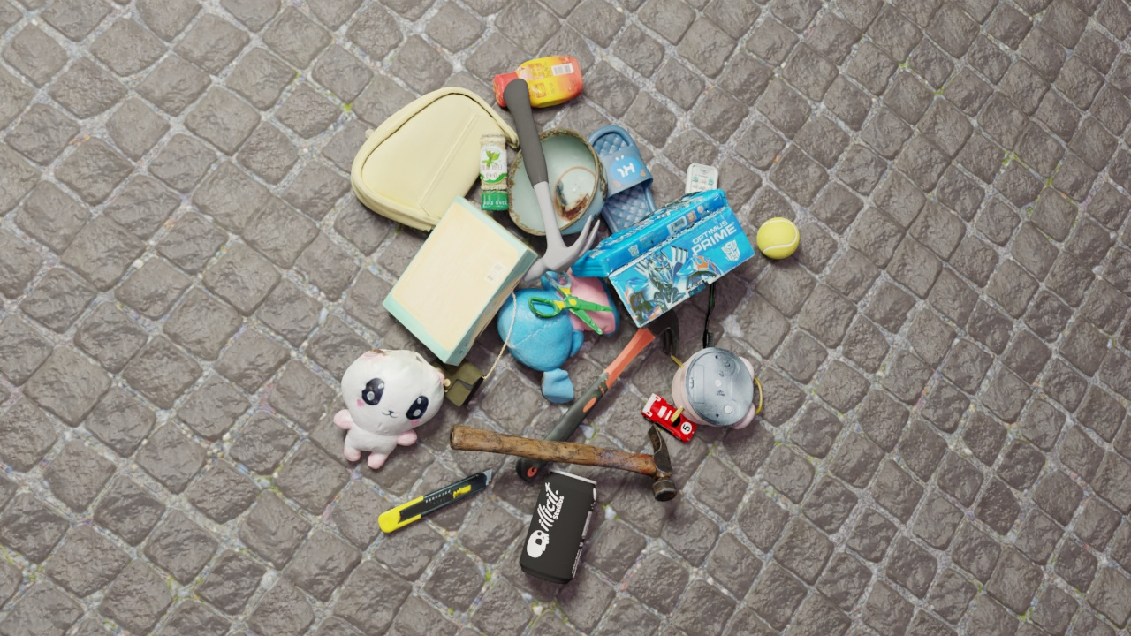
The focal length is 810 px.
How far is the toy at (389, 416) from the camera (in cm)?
112.2
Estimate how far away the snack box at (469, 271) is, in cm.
112.8
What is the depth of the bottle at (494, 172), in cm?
117.4
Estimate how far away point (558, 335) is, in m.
1.138
